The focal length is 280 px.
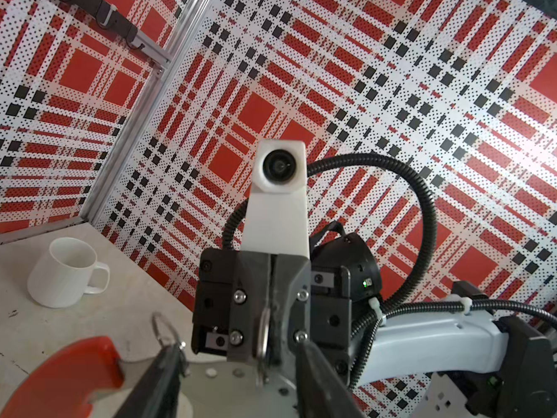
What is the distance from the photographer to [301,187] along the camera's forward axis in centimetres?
19.9

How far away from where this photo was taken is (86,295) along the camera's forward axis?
515mm

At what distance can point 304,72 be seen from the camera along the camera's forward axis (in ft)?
2.175

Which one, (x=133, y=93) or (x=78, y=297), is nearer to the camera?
(x=78, y=297)

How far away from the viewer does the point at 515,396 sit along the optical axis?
12.87 inches

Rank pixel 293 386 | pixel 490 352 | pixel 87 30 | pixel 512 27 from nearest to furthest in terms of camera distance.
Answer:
pixel 293 386 < pixel 490 352 < pixel 87 30 < pixel 512 27

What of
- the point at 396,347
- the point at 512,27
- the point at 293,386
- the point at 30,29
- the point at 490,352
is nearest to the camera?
the point at 293,386

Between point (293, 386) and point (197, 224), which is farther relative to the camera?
point (197, 224)

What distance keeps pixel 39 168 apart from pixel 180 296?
0.452 meters

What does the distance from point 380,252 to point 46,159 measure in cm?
76.8

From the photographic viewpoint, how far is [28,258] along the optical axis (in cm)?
48.5

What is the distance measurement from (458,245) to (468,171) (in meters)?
0.155

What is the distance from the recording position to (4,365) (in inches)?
13.46

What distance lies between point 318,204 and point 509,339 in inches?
16.47

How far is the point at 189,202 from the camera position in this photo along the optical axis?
2.386 feet

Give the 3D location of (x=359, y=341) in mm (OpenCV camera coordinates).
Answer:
(73, 115, 282)

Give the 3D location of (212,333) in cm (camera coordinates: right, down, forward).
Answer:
(-4.5, 7.6, 18.4)

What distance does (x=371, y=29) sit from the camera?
641 mm

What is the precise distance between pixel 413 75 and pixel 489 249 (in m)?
0.392

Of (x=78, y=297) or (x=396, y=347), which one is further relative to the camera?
(x=78, y=297)

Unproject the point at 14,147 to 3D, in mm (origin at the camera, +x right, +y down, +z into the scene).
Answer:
(-488, -106, 452)

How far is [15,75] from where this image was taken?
0.381m

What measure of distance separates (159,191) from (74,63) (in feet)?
1.127
